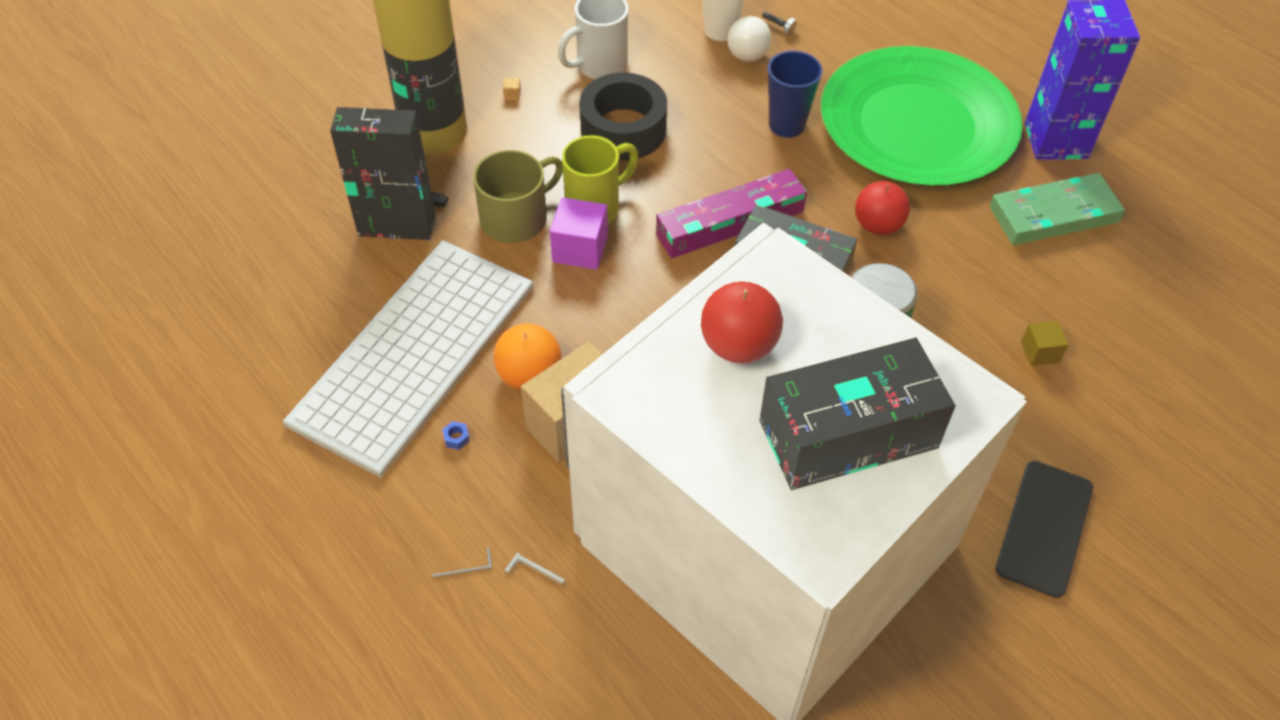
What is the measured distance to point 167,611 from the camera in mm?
1212

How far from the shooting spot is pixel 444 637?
3.933 feet

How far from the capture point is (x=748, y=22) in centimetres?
165.1

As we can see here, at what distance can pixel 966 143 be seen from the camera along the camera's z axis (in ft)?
5.247

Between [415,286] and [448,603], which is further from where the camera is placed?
[415,286]

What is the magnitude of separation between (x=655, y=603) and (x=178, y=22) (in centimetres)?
111.1

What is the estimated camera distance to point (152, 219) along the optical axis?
1.514 metres

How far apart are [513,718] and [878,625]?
35.7cm

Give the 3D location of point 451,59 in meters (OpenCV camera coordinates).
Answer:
(-0.229, -0.365, 1.490)

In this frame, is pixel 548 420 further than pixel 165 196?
No

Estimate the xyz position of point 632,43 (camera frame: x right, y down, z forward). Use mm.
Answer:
(-10, -443, 1714)

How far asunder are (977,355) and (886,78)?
0.462m

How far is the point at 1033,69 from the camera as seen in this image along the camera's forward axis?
1.691 meters

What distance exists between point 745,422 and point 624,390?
10.7cm

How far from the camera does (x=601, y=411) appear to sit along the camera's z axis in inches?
40.73

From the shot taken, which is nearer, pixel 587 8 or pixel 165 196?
pixel 165 196

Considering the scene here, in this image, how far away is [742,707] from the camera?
116.1cm

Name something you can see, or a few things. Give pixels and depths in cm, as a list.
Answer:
- bolt [781, 22]: 172.0 cm
- box [727, 212]: 147.9 cm
